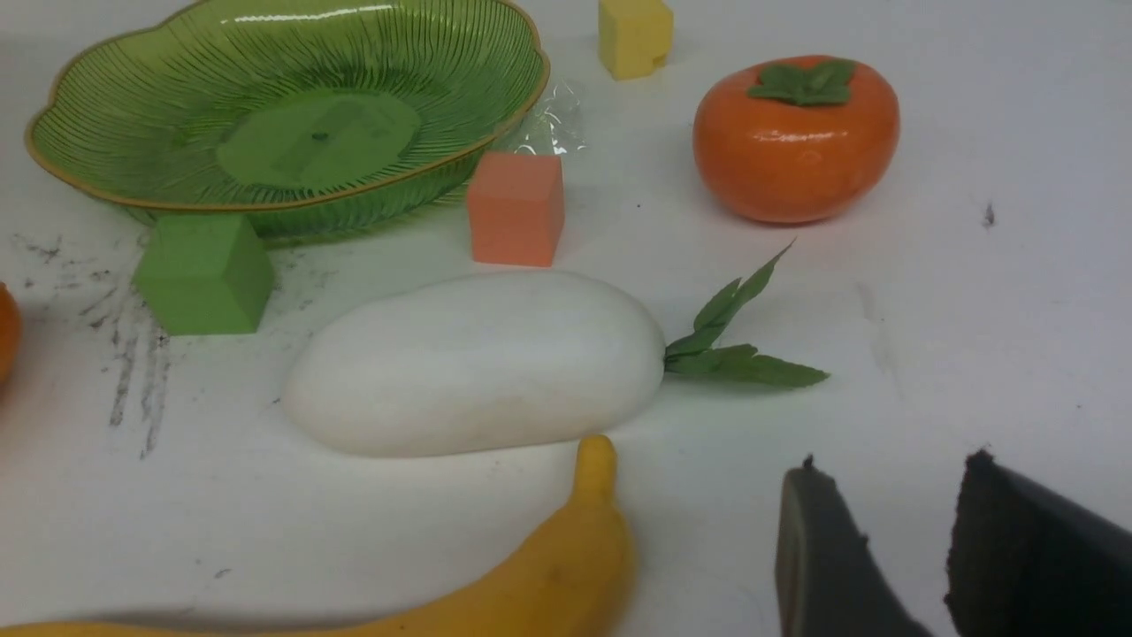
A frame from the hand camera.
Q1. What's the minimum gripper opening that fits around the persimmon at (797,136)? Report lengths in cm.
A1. approximately 8.5 cm

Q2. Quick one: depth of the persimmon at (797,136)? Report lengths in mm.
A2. approximately 326 mm

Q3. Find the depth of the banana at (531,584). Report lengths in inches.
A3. approximately 8.6 in

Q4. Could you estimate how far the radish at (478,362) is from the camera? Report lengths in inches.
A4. approximately 10.2 in

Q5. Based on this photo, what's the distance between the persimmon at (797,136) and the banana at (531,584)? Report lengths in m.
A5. approximately 0.209 m

